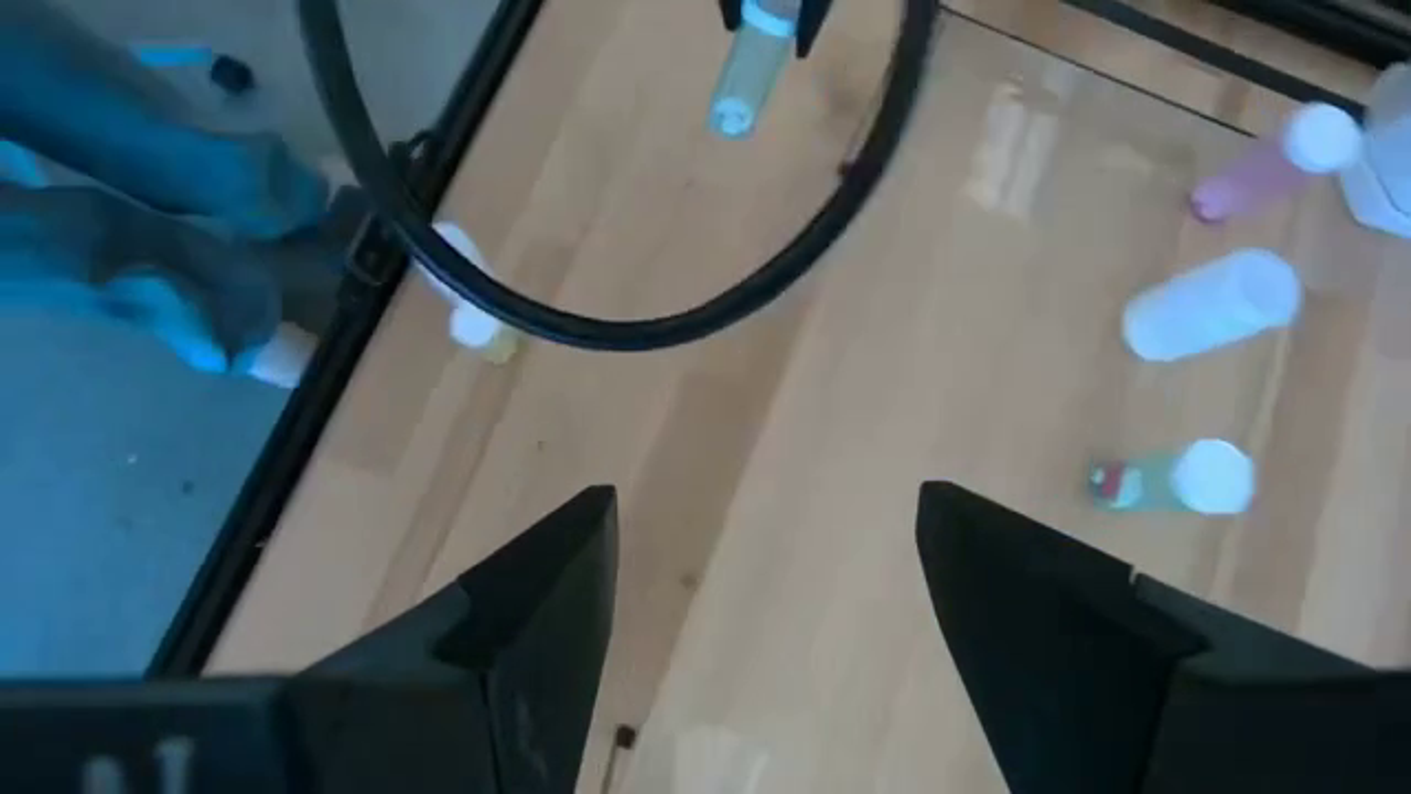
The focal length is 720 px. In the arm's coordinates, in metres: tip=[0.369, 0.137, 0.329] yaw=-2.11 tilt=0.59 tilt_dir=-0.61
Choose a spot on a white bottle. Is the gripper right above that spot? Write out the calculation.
White bottle: pixel (1231, 298)
Where the gripper would land: (707, 546)
Offset right in the picture ≈ 0.194 m
Offset up in the picture ≈ 0.090 m
Picture right, in the arm's axes = (cos(yaw), sin(yaw)) = (cos(-2.11), sin(-2.11)) = (-0.513, -0.858)
Picture up, in the arm's axes = (-sin(yaw), cos(yaw)) = (0.858, -0.513)
Move = offset right × picture right + offset up × picture up = 0.194 × (-0.513, -0.858) + 0.090 × (0.858, -0.513) = (-0.022, -0.213) m
New position = tip + move = (0.369, 0.137) + (-0.022, -0.213) = (0.347, -0.076) m
Length of the move = √((-0.022)² + (-0.213)²) = 0.214 m
Lined up (within 0.02 m)? 0.214 ≥ 0.02, so no
